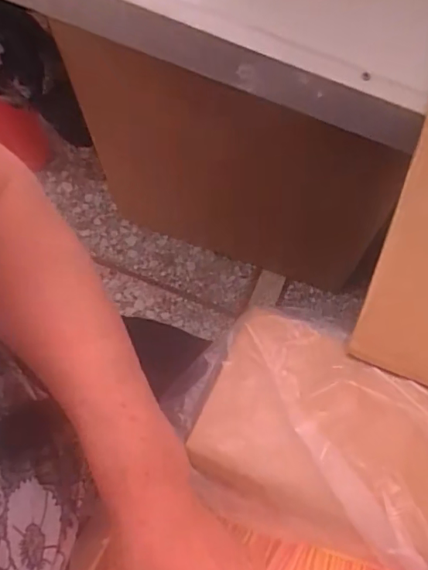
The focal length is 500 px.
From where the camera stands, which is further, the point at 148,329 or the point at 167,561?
the point at 148,329

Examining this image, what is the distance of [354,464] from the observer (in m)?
0.300

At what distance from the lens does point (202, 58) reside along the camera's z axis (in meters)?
0.475

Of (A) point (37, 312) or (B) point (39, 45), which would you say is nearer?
(A) point (37, 312)

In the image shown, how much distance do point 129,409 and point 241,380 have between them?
0.078 metres

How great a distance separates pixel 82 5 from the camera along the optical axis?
1.627ft

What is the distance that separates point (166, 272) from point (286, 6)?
62.7cm

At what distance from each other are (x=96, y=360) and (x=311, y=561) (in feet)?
0.694

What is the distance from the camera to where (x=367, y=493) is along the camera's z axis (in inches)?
11.43

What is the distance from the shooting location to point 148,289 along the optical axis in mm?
1057

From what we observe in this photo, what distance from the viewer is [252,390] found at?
323 mm

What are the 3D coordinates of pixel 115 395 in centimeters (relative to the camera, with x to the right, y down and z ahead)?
(-5.3, 6.4, 28.7)

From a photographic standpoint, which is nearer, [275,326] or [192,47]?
[275,326]

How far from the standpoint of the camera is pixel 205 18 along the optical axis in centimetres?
46.7

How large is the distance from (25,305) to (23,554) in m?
0.143

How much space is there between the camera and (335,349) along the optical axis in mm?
349

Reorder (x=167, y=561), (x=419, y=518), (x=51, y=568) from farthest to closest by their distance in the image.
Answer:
(x=51, y=568) > (x=419, y=518) > (x=167, y=561)

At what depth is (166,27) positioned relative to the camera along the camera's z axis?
0.467 meters

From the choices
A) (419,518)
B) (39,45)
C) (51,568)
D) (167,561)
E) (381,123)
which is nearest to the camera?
(167,561)

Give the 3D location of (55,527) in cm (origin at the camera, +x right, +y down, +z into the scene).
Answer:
(-9.7, 15.3, 31.7)

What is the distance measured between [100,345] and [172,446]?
7.2 centimetres

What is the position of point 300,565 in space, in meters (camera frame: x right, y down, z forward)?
(0.063, 0.203, 0.337)

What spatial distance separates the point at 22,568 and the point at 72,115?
2.389 ft
